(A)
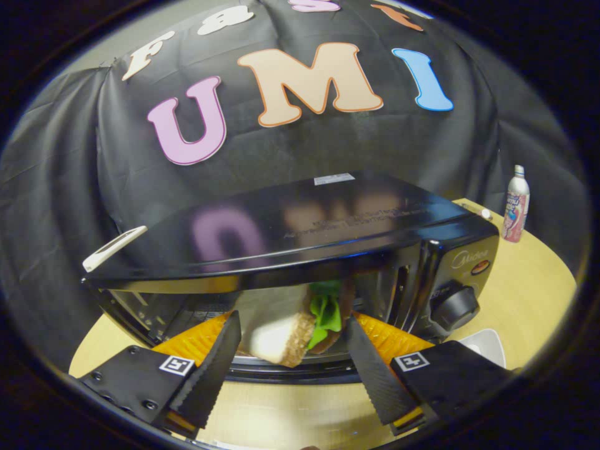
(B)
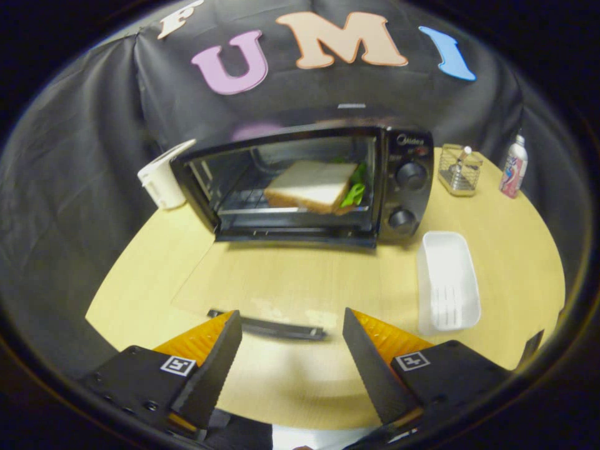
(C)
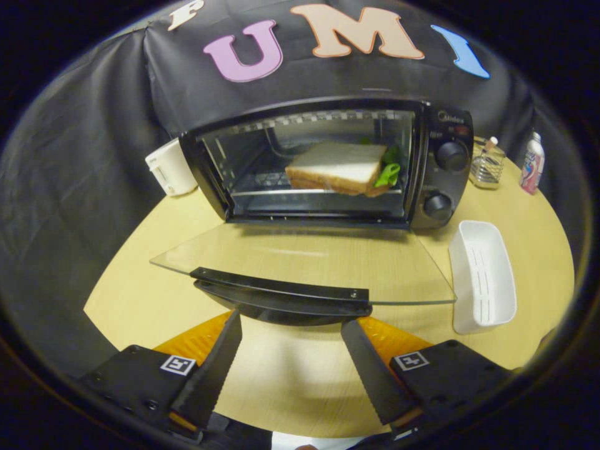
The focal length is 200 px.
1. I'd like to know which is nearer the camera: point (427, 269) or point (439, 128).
Point (439, 128), by the look of it.
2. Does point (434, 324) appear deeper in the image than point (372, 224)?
No.
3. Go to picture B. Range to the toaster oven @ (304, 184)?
That's 0.263 metres.
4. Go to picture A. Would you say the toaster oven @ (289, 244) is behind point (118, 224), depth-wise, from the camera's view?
No.
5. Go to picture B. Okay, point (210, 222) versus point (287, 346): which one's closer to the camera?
Closer: point (287, 346)
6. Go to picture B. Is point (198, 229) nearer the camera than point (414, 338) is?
No.
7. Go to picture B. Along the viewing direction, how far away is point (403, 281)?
Around 0.247 metres.
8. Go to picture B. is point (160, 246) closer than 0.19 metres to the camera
No.
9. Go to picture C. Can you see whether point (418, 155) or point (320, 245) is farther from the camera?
Point (320, 245) sits farther back.
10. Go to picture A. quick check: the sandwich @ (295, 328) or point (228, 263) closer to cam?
point (228, 263)
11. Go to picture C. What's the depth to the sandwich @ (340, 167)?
Approximately 0.218 metres.
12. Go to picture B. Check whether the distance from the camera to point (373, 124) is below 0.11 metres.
No.
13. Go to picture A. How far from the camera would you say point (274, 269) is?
Estimated at 0.085 metres.
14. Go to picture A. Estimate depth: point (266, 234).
Depth: 0.121 metres.
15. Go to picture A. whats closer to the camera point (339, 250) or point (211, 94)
That's point (339, 250).
